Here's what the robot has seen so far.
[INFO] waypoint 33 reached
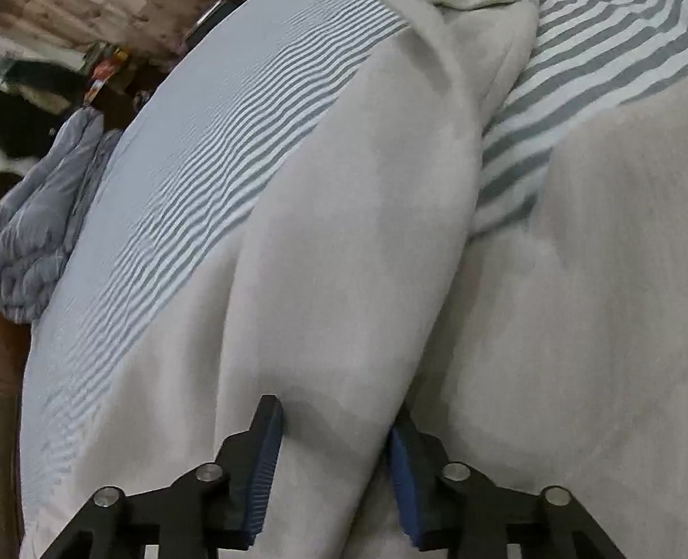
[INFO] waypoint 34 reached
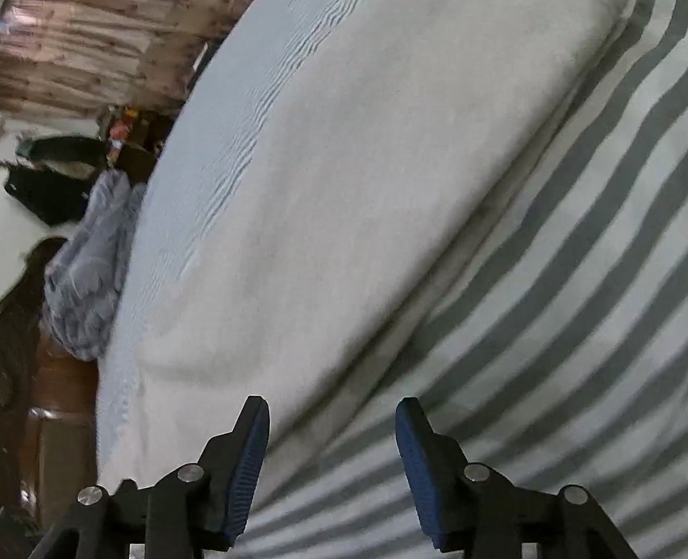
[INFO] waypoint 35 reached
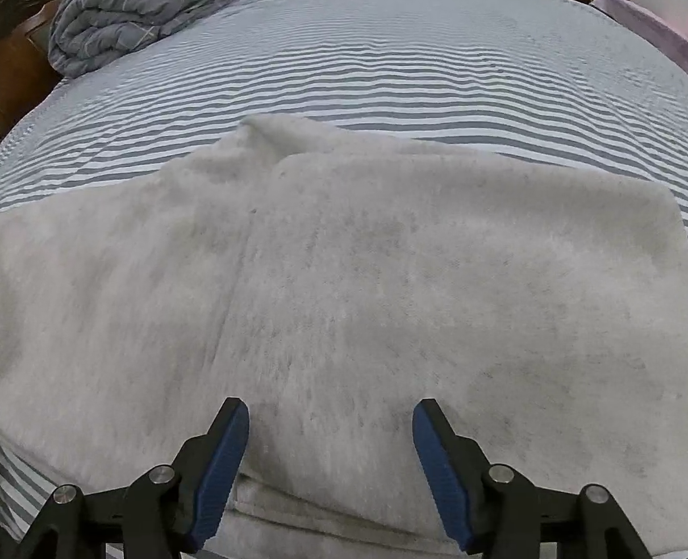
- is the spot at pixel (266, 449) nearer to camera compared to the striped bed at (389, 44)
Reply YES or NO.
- YES
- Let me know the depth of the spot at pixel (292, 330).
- 15.0 cm
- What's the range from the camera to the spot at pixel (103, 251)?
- 20.9 cm
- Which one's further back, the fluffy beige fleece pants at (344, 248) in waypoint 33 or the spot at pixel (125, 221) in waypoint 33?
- the spot at pixel (125, 221) in waypoint 33
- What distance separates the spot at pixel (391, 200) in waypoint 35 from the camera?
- 17.4 cm
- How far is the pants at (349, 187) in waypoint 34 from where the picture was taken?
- 15.7 cm
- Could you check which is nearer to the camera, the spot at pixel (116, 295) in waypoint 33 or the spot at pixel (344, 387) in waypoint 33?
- the spot at pixel (344, 387) in waypoint 33
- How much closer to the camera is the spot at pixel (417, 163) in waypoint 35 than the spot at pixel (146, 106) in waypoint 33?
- 83.3 cm
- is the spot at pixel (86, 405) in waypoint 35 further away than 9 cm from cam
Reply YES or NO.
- YES
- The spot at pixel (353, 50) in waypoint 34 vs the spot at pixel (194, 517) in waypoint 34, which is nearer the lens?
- the spot at pixel (194, 517) in waypoint 34
